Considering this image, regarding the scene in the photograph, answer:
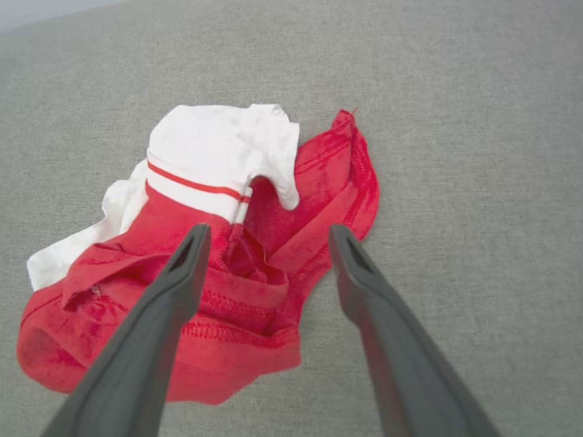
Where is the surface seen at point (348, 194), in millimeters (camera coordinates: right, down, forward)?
(38, -17, 206)

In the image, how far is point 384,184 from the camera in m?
0.217

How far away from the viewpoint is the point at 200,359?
14.7 cm

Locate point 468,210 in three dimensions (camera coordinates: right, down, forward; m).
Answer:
(0.117, -0.005, 0.207)

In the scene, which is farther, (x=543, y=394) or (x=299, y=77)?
(x=299, y=77)

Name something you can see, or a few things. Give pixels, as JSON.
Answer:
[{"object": "garment", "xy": [217, 255]}]

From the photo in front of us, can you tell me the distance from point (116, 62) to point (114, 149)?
0.119 meters

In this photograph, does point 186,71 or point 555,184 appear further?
point 186,71

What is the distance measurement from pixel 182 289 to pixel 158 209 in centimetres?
10.1

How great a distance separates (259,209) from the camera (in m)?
0.208

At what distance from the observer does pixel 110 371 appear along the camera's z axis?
2.25 inches

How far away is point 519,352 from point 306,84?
0.239 meters

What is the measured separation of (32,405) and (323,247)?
0.795 ft

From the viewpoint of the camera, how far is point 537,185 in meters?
0.211

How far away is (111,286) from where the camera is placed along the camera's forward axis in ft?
0.480

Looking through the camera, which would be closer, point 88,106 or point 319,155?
point 319,155

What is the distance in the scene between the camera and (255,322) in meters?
0.164

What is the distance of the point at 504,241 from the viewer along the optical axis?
199 millimetres
